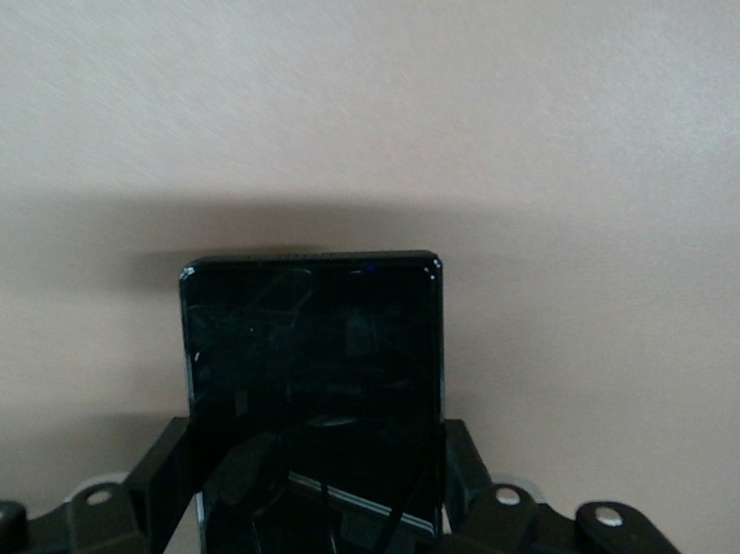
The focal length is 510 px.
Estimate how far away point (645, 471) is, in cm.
21.2
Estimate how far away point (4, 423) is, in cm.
15.5
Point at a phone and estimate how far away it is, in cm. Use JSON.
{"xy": [314, 352], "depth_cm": 12.9}
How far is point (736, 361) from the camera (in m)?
0.210
